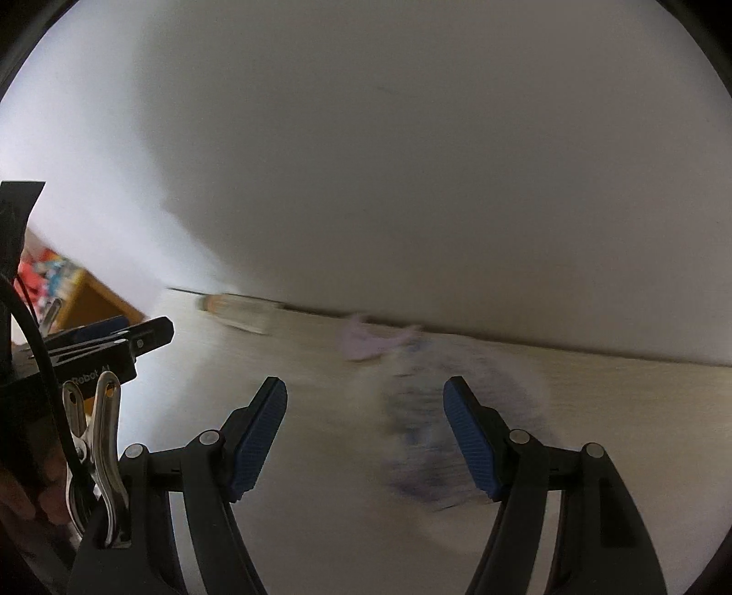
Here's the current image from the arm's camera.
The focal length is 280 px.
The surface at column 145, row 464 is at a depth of 0.053 m.
